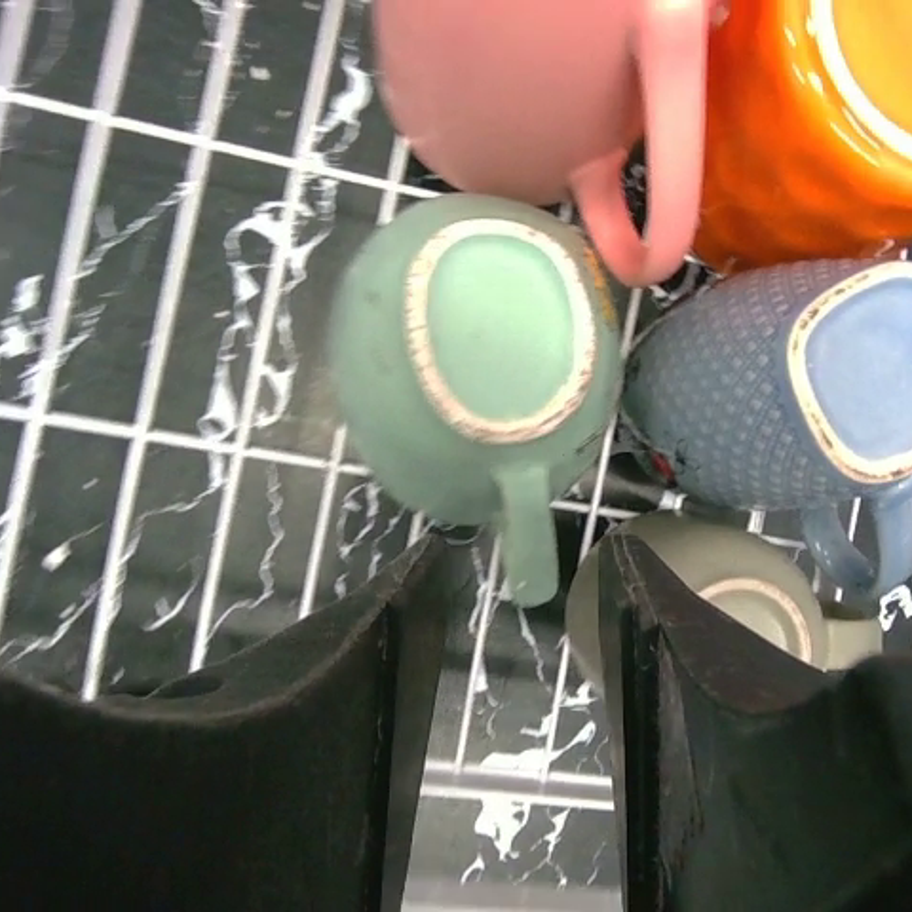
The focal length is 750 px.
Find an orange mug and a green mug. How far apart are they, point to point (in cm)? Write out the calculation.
Orange mug: at (888, 114), depth: about 15.5 cm
Green mug: at (479, 354), depth: about 16.1 cm
Offset in the image plane: about 9.9 cm
Depth offset = 16.1 - 15.5 = 0.6 cm
Straight-line distance = sqrt(offset in the image plane^2 + depth offset^2) = sqrt(9.9^2 + 0.6^2) = 9.9 cm
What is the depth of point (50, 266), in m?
0.240
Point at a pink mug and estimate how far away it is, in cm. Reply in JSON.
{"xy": [508, 84], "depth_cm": 16.5}
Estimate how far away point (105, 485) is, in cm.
24.5
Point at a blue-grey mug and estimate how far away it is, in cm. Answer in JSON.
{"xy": [812, 379], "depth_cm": 15.0}
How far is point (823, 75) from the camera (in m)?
0.152
